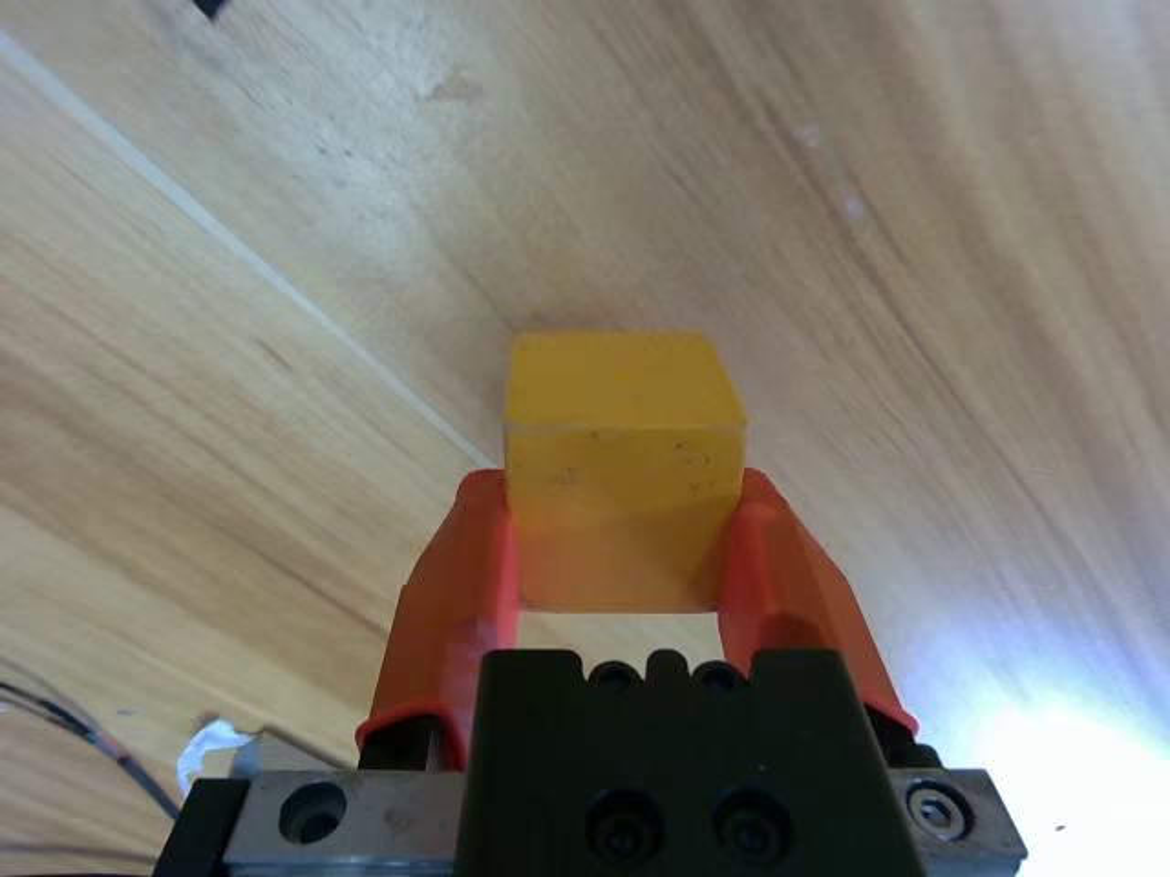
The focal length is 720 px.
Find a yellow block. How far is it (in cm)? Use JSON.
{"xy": [627, 424], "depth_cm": 12.0}
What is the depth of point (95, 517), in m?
0.172
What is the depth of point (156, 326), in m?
0.150
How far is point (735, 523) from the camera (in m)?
0.128
